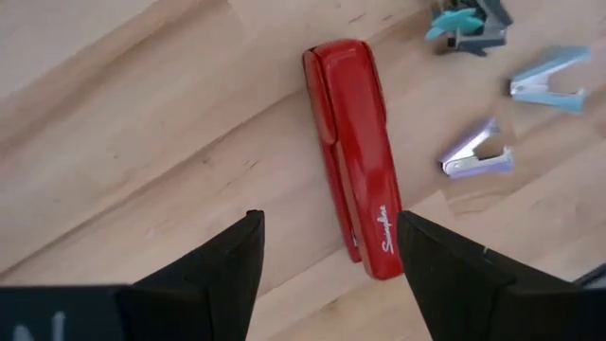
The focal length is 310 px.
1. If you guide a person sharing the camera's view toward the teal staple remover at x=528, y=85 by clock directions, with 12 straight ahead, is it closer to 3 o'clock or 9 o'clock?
3 o'clock
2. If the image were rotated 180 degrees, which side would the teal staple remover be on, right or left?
left
